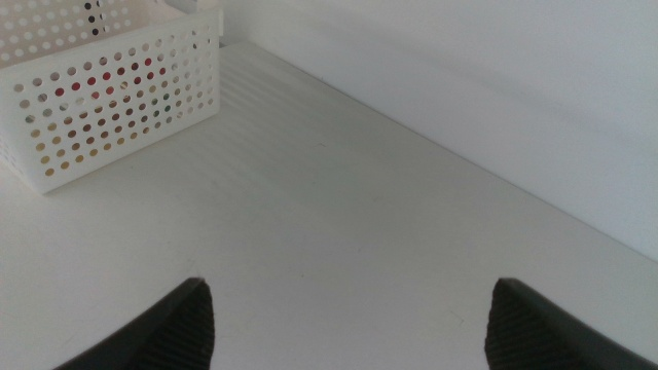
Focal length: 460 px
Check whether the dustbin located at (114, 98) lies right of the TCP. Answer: No.
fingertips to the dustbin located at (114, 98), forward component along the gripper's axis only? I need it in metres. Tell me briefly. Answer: Roughly 0.373 m.
